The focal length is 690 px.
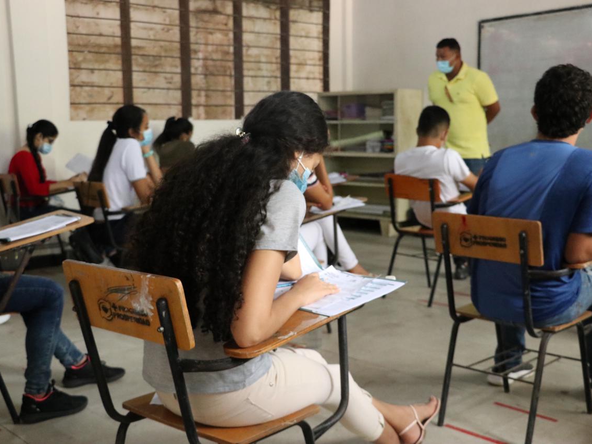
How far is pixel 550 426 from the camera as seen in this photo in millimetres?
2387

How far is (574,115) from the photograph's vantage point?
7.33ft

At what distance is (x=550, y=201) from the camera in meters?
2.21

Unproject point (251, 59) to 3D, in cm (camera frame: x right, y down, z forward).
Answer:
(-42, -156, 661)

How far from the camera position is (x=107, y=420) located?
256cm

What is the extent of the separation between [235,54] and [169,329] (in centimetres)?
542

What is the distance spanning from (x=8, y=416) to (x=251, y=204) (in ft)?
5.64

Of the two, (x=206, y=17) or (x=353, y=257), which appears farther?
(x=206, y=17)

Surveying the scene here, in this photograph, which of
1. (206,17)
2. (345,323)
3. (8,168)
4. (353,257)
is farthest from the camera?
(206,17)

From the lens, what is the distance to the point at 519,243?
6.87 feet

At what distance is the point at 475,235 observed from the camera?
2.21 metres

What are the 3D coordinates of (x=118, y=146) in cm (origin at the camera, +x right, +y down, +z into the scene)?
(-107, -45, 414)

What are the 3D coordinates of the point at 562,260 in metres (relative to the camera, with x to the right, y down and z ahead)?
(0.87, 0.13, 2.24)

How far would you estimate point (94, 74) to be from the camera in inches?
218

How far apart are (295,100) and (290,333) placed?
531mm

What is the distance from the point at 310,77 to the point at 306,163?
5720mm

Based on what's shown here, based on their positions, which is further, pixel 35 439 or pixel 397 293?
pixel 397 293

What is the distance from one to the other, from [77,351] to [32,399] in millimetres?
374

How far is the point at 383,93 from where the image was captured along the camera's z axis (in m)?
6.62

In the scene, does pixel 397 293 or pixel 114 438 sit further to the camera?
pixel 397 293

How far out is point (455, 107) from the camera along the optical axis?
17.7 feet

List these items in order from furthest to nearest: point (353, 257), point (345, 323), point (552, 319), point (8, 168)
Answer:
point (8, 168) > point (353, 257) > point (552, 319) > point (345, 323)

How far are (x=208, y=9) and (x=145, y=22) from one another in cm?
67
